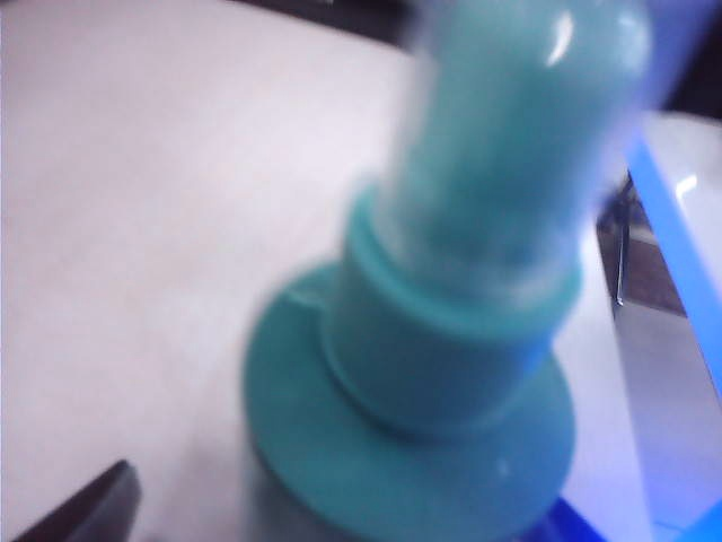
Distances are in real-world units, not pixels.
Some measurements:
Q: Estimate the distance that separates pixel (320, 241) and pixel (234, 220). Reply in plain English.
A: roughly 3.2 cm
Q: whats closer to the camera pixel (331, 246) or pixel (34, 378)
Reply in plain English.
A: I'd say pixel (34, 378).
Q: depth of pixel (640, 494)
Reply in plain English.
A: 13.9 cm, roughly.
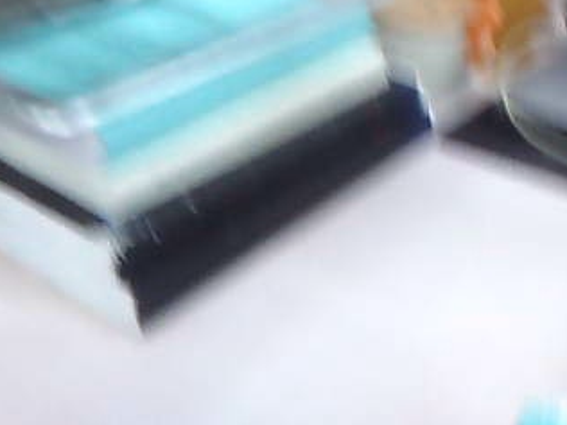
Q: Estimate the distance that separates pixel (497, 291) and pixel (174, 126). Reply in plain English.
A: roughly 19.8 cm
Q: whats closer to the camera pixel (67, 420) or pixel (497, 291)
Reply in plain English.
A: I'd say pixel (67, 420).
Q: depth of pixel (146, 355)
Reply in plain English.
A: 40.5 cm, roughly.
